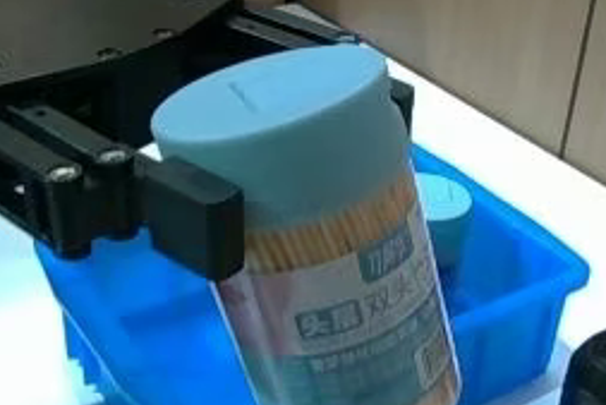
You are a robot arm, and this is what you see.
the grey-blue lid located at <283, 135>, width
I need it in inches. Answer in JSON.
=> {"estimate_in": 1.5}
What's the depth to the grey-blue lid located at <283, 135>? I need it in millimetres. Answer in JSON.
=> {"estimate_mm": 167}
